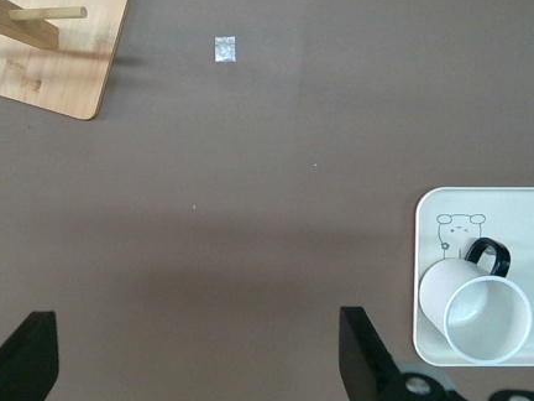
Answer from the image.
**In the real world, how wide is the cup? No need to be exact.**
9 cm

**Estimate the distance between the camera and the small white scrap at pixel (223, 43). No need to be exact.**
57 cm

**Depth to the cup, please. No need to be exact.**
58 cm

